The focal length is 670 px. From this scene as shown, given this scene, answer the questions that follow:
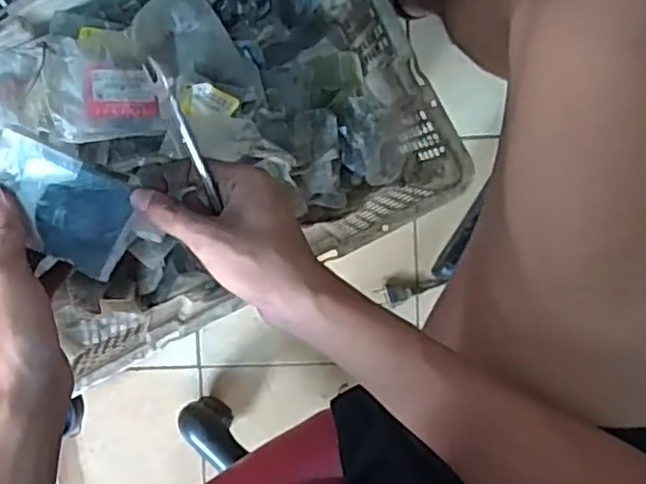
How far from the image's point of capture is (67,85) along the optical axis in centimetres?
61.9

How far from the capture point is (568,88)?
0.41 metres

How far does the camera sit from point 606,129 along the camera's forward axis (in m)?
0.41

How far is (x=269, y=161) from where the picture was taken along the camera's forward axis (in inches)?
26.75

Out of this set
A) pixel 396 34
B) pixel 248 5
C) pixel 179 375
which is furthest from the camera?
pixel 179 375

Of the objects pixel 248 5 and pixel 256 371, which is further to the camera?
pixel 256 371

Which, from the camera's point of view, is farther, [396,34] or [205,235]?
[396,34]

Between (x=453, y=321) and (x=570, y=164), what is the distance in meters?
0.12

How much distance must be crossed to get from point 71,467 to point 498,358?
2.297 feet

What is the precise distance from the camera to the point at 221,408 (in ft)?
2.96

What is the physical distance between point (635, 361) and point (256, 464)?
300 mm

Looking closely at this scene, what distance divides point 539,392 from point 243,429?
602 millimetres

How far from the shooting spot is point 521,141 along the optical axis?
44.7 cm

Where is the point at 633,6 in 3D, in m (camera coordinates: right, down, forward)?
(0.155, -0.123, 0.400)

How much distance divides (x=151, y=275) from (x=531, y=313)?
0.41 metres

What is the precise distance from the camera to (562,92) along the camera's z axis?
0.41 meters

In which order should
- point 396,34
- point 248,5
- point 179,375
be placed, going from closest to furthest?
point 396,34
point 248,5
point 179,375

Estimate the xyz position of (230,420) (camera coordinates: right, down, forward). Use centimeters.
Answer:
(-13.3, 24.5, 89.7)

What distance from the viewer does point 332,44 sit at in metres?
0.76

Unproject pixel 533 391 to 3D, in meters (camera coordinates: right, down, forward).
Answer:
(0.111, 0.086, 0.410)

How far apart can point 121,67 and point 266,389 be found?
1.625 ft

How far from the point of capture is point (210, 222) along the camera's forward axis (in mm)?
394
